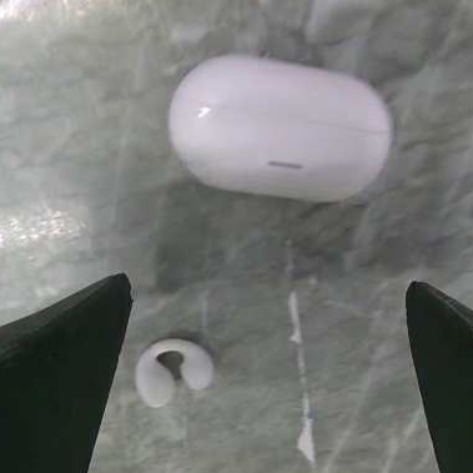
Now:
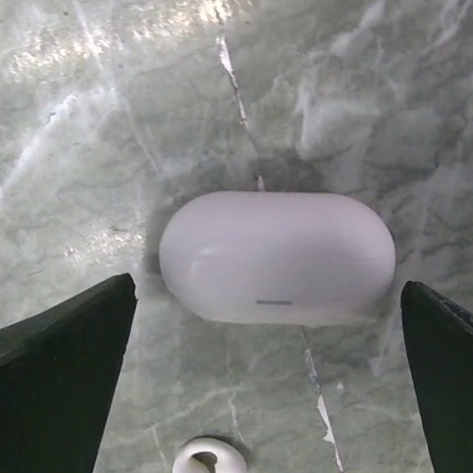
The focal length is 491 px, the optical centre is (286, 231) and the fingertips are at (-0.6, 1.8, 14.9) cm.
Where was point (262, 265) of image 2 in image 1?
[279, 125]
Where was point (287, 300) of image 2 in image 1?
[298, 163]
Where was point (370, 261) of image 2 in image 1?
[375, 131]
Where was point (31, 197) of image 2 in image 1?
[16, 47]
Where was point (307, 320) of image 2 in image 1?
[306, 193]
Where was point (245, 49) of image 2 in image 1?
out of view
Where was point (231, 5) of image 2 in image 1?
out of view
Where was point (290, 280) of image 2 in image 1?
[305, 140]
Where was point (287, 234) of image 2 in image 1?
[304, 98]
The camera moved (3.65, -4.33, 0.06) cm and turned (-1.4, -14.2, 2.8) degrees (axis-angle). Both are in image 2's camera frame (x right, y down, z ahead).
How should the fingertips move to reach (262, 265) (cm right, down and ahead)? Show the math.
In image 1: (279, 125)
Lens distortion: small
With the camera's turn undone = (279, 125) rotated by (1.4, 14.2, -2.8) degrees = (397, 107)
Parallax in y = 107 - 265 = -158 px
Pixels from centre = 107 - 231 = -124 px
Depth = (focal length × move down - pixels from centre × move ahead) / parallax = (491 × (-4.33) - (-124) × 0.06) / (-158) = (-2126.03 - (-7.44)) / (-158) = -2118.59 / (-158) = 13.4 cm
Right of the camera = (x - centre x) × depth / focal length = (262 - 286) × 13.4 / 491 = -0.7 cm
Down from the camera = (y - centre y) × depth / focal length = (265 - 231) × 13.4 / 491 = 0.9 cm
From the fingertips = (right, down, depth) - fingertips = (-0.7, 0.9, 13.4) - (-0.6, 1.8, 14.9) = (-0.1, -0.9, -1.5) cm
If I closed now, would that point be between the fingertips? maybe
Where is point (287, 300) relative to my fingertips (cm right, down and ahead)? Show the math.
In image 1: (298, 163)
Lens distortion: small
With the camera's turn undone = (298, 163) rotated by (1.4, 14.2, -2.8) degrees = (419, 144)
Parallax in y = 144 - 300 = -156 px
Pixels from centre = 144 - 231 = -87 px
Depth = (focal length × move down - pixels from centre × move ahead) / parallax = (491 × (-4.33) - (-87) × 0.06) / (-156) = (-2126.03 - (-5.22)) / (-156) = -2120.81 / (-156) = 13.6 cm
Right of the camera = (x - centre x) × depth / focal length = (287 - 286) × 13.6 / 491 = 0.0 cm
Down from the camera = (y - centre y) × depth / focal length = (300 - 231) × 13.6 / 491 = 1.9 cm
From the fingertips = (right, down, depth) - fingertips = (0.0, 1.9, 13.6) - (-0.6, 1.8, 14.9) = (0.6, 0.1, -1.3) cm
If I closed now, would that point be between the fingertips? yes
